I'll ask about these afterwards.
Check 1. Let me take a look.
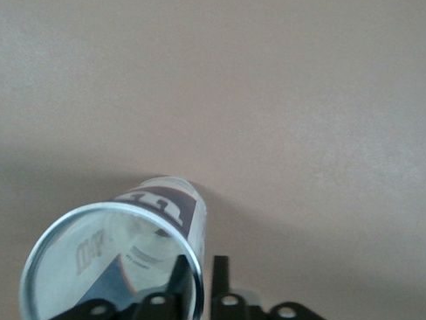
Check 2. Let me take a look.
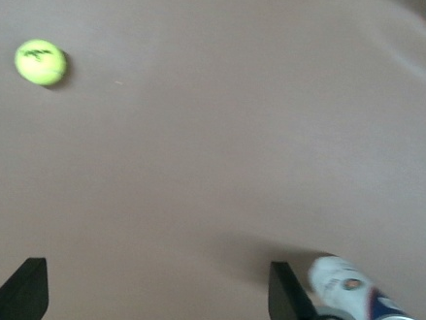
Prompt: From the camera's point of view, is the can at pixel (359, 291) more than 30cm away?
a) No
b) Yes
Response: b

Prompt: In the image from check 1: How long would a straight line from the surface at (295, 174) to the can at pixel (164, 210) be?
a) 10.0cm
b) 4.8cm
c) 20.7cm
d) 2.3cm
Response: c

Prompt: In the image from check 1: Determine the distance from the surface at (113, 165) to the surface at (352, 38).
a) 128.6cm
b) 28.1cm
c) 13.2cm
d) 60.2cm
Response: b

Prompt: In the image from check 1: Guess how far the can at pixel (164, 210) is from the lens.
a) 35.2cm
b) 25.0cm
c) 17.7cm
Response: c

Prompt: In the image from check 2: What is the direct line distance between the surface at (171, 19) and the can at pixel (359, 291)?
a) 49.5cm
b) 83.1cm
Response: a

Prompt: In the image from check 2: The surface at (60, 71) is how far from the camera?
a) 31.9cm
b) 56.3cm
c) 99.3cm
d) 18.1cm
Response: b

